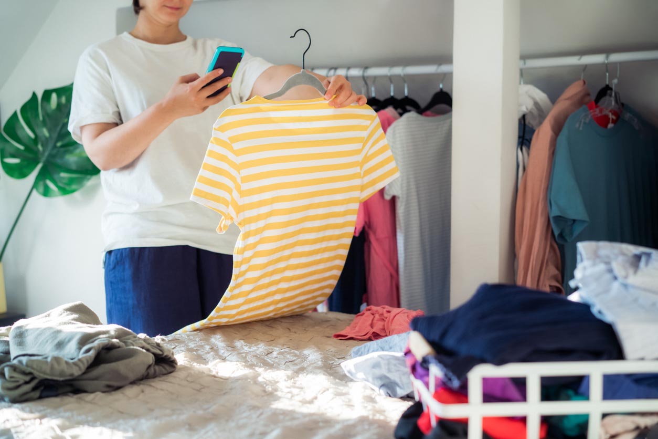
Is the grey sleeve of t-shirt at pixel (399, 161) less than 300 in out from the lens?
Yes.
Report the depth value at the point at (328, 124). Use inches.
I'd say 107.9 in.
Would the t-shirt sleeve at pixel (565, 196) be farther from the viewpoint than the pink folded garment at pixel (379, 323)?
Yes.
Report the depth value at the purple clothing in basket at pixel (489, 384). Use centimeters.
The purple clothing in basket at pixel (489, 384) sits about 182.8 cm away.
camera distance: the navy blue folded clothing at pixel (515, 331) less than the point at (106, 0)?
Yes.
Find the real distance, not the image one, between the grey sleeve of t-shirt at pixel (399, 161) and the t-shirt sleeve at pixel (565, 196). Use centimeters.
About 66.3 cm.
